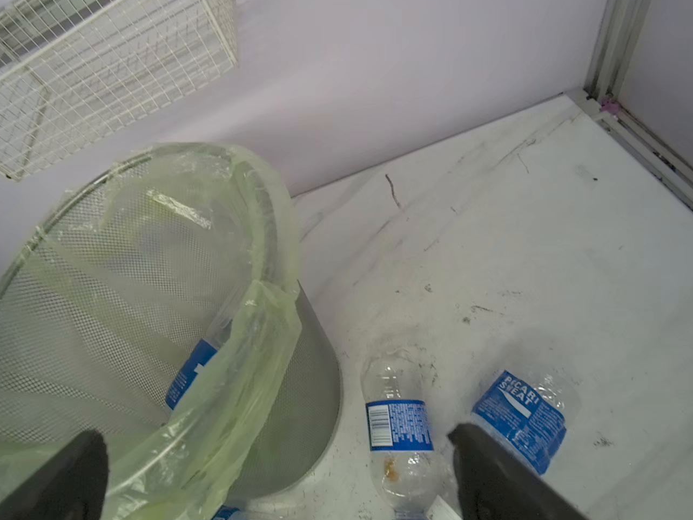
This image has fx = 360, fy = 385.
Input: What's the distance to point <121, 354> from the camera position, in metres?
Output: 0.367 metres.
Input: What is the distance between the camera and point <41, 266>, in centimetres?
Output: 28.8 centimetres.
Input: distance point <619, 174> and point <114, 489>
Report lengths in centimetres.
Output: 59.8 centimetres.
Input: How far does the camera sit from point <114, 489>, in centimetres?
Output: 16.0 centimetres.
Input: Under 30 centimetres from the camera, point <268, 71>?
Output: No.
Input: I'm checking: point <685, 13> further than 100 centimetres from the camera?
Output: No.
